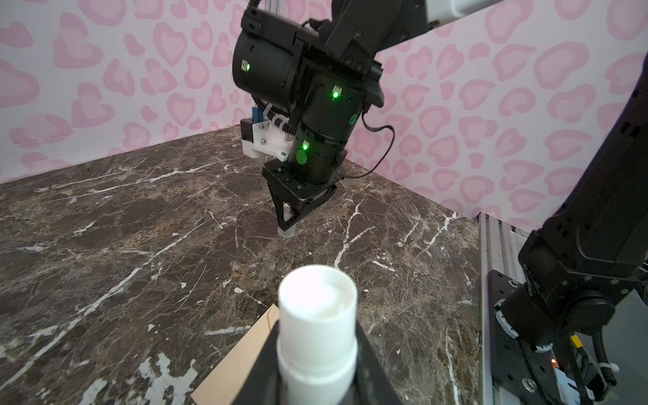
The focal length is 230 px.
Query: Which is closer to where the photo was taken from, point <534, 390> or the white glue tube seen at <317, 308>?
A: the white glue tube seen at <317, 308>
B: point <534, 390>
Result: A
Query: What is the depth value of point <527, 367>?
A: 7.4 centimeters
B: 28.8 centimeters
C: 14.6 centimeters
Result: B
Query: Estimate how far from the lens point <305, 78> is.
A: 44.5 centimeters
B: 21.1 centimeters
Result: B
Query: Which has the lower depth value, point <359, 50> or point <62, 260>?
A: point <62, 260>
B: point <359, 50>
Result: B
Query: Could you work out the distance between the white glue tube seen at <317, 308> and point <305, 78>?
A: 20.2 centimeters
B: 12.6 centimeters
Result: A
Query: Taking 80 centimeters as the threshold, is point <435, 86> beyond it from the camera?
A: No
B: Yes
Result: A
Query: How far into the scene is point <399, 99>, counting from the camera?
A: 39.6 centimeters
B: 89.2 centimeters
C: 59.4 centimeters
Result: C
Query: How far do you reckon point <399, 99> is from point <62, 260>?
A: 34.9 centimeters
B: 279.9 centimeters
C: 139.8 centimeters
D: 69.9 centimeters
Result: D
